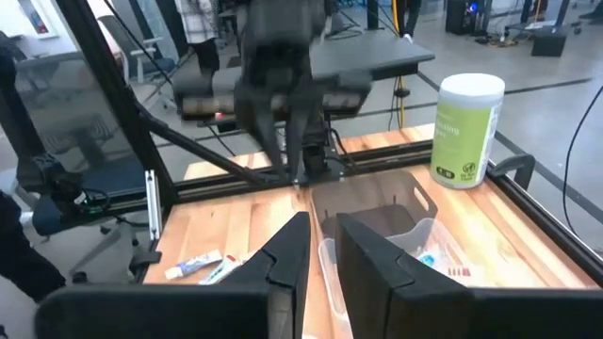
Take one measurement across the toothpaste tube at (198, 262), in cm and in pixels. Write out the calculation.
Real size ≈ 9.1 cm
Edge pixels: (166, 276), (219, 254)
Apparent size = √((219 - 166)² + (276 - 254)²) = 57 px
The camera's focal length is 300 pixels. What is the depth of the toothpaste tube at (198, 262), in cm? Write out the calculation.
Depth = focal length × real size / apparent size = 300 × 9.1 / 57 = 47.9 cm
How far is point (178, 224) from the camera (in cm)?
59.3
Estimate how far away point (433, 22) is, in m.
4.285
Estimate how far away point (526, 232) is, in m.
0.474
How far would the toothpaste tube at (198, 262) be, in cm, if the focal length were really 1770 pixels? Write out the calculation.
Depth = focal length × real size / apparent size = 1770 × 9.1 / 57 = 282.6 cm
